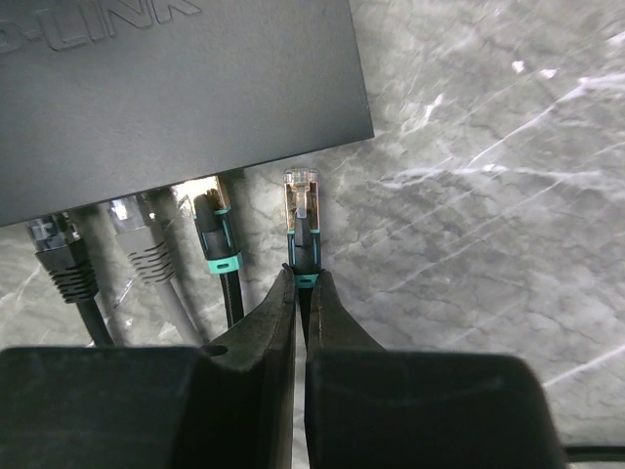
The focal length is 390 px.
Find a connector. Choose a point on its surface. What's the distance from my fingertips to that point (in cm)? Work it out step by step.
Where the fingertips would meet: pixel (306, 280), depth ~ 14.9 cm
Connector: pixel (300, 180), depth ~ 13.0 cm
Forward = object depth - fingertip depth = 13.0 - 14.9 = -1.9 cm
Right of the fingertips ~ -0.1 cm
Down from the fingertips ~ -3.6 cm
Distance = sqrt(forward**2 + right**2 + down**2) = sqrt((-1.9)**2 + (-0.1)**2 + (-3.6)**2) = 4.1 cm
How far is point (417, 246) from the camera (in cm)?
14.9
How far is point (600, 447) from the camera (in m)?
0.172
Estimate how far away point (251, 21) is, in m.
0.105
